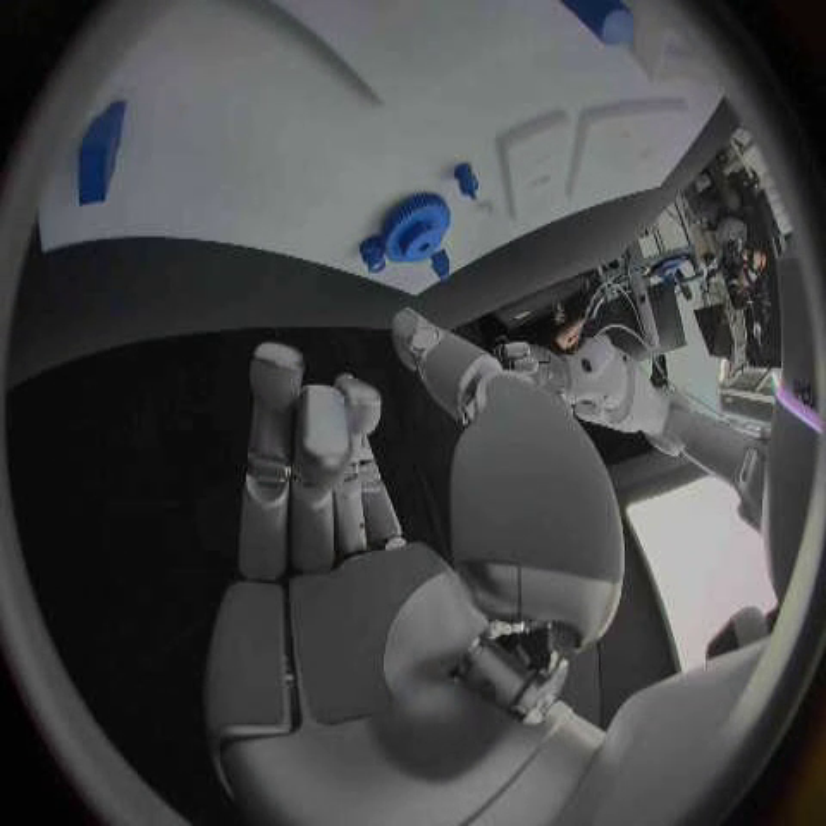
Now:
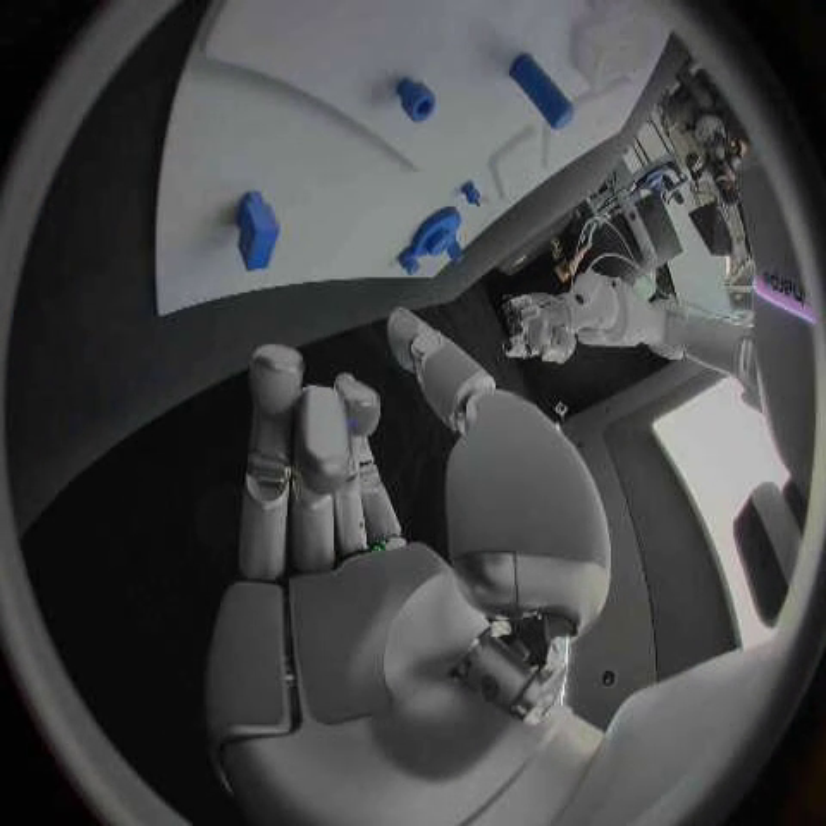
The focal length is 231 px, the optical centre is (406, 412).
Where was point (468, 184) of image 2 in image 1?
[465, 167]
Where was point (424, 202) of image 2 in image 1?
[396, 169]
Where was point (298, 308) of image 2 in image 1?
[224, 278]
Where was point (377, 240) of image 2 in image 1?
[325, 207]
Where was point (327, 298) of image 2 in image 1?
[266, 276]
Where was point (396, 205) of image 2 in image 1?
[350, 158]
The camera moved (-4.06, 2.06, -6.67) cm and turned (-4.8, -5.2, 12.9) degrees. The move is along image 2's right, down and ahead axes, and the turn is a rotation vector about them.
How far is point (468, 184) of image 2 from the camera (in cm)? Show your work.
In image 1: (465, 167)
Lens distortion: too large to triangulate
Estimated depth ≈ 17.6 cm
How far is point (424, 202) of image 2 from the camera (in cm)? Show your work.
In image 1: (396, 169)
Lens distortion: too large to triangulate
Estimated depth ≈ 17.3 cm
